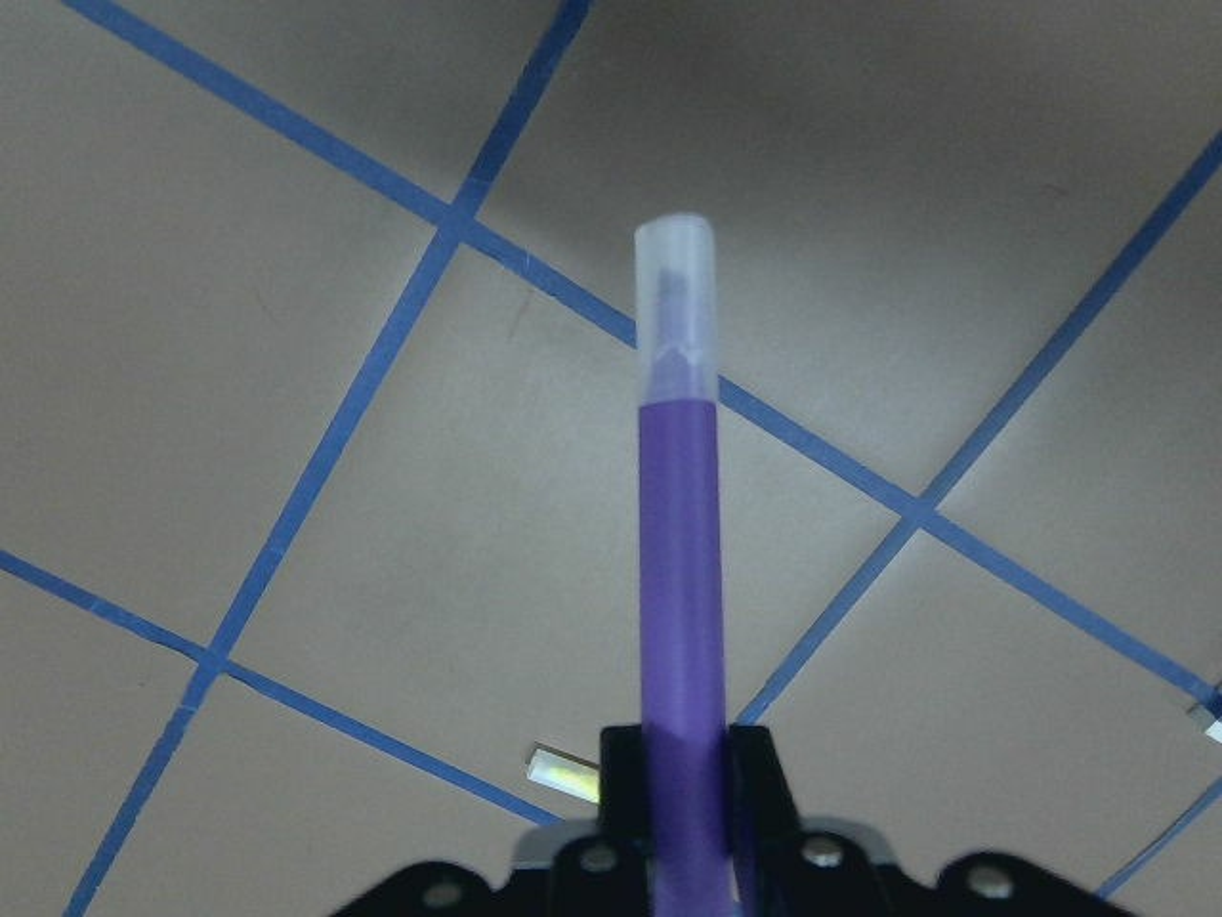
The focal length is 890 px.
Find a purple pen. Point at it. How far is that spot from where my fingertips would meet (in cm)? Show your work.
Where the fingertips would meet: at (685, 779), depth ≈ 16.0 cm
Purple pen: at (676, 329), depth ≈ 17.0 cm
Ahead = object depth − fingertip depth = 17.0 − 16.0 = 1.0 cm
Right of the fingertips ≈ -0.1 cm
Down from the fingertips ≈ -8.3 cm
Straight-line distance = √(ahead² + right² + down²) = √(1.0² + (-0.1)² + (-8.3)²) = 8.4 cm
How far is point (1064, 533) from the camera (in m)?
0.405
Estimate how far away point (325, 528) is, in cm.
39.7
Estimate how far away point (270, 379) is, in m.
0.371
